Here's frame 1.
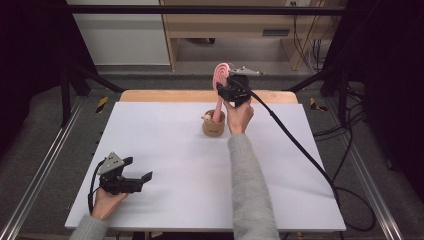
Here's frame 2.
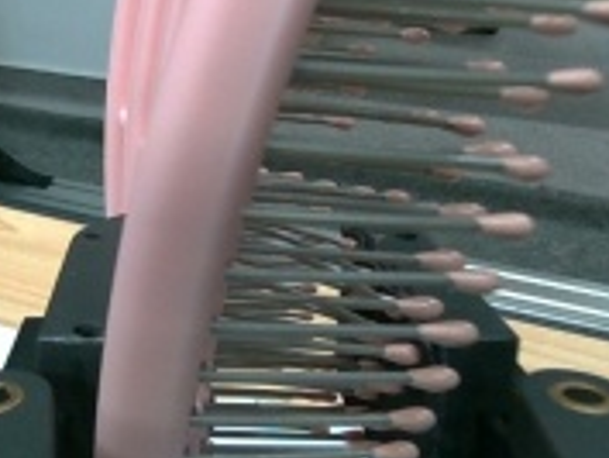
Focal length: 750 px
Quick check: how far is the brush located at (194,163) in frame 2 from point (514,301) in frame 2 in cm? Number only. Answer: 122.9
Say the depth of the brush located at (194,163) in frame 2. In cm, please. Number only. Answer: 5.4
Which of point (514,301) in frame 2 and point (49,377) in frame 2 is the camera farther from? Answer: point (514,301) in frame 2
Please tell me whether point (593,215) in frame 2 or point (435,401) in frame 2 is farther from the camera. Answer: point (593,215) in frame 2
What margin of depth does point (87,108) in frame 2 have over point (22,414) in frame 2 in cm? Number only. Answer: 152.8
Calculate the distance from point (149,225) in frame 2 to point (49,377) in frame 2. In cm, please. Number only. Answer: 2.8
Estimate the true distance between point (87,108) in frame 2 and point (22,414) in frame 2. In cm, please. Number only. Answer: 161.8
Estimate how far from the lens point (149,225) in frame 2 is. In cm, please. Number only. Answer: 5.6
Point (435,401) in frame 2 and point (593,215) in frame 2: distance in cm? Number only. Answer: 137.6
